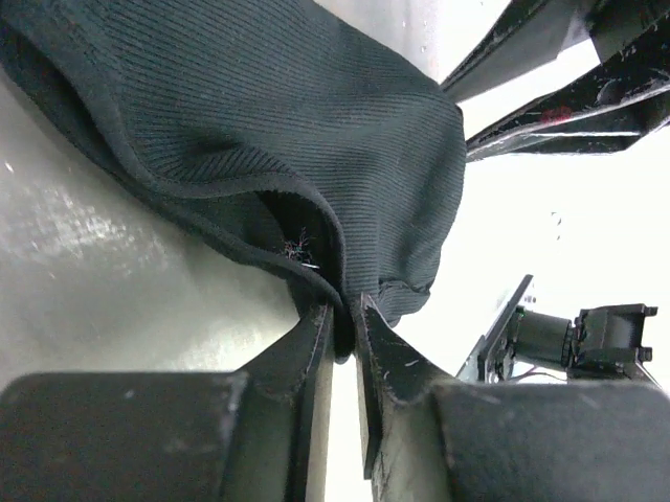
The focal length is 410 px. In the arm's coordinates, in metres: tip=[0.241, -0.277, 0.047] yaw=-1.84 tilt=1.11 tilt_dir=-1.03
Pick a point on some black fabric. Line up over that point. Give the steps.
Black fabric: at (262, 122)
Spot straight below the gripper: (341, 304)
Gap right in the image: about -0.017 m
Gap up in the image: about 0.064 m
Image right, in the arm's axes = (cos(yaw), sin(yaw)) = (cos(-1.84), sin(-1.84)) = (-0.266, -0.964)
Image up, in the arm's axes = (-sin(yaw), cos(yaw)) = (0.964, -0.266)
Move = gap right * image right + gap up * image up = -0.017 * (-0.266, -0.964) + 0.064 * (0.964, -0.266) = (0.066, -0.001) m
Target = tip + move = (0.241, -0.277) + (0.066, -0.001) = (0.307, -0.278) m
Length of the move = sqrt(0.066^2 + (-0.001)^2) = 0.066 m
Already lined up (within 0.02 m)? 0.066 >= 0.02, so no
